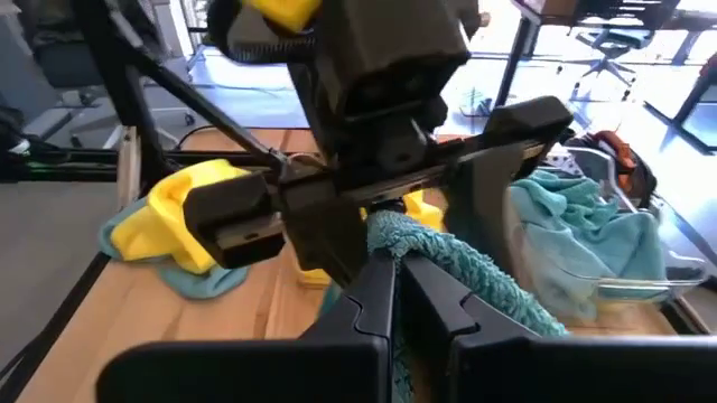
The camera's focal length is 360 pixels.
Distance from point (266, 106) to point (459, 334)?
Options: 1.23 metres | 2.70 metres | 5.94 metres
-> 2.70 metres
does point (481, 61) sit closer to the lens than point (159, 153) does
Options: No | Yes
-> No
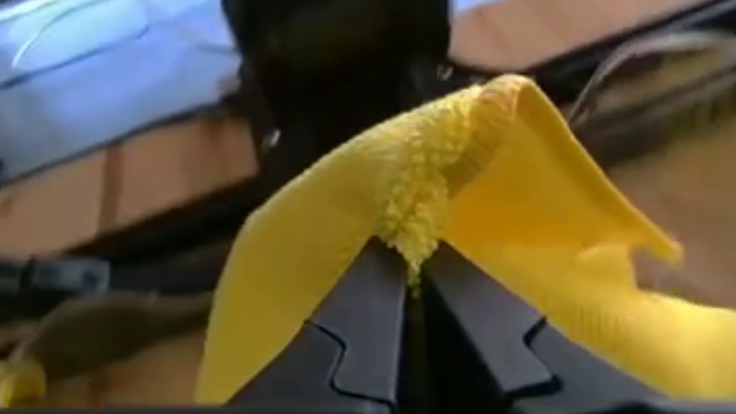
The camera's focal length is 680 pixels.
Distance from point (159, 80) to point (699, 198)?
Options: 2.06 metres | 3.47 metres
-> 2.06 metres
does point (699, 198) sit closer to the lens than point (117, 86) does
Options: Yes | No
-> Yes
